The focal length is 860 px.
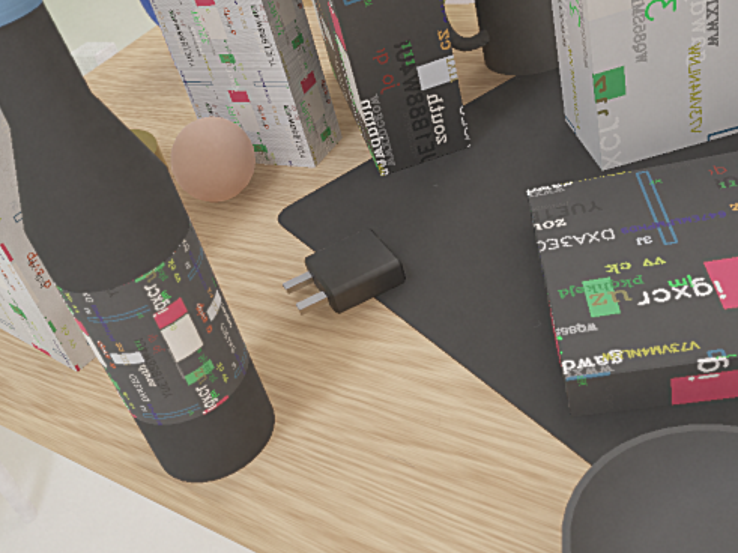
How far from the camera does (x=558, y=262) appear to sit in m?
0.41

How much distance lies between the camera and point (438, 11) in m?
0.50

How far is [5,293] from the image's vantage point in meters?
0.47

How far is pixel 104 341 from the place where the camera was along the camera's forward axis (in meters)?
0.34

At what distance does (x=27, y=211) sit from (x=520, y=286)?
9.55 inches

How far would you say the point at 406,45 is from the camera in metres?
0.51

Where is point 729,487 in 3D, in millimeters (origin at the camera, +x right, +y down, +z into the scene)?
(128, 75, 317)

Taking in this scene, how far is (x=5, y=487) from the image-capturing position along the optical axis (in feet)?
4.36

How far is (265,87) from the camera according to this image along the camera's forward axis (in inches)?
22.04

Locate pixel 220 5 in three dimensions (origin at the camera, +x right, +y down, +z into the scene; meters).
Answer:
(-0.093, -0.170, 0.532)

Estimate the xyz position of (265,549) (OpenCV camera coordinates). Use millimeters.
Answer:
(-46, 119, 373)

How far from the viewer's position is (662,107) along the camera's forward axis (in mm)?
481

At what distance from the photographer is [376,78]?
516 millimetres
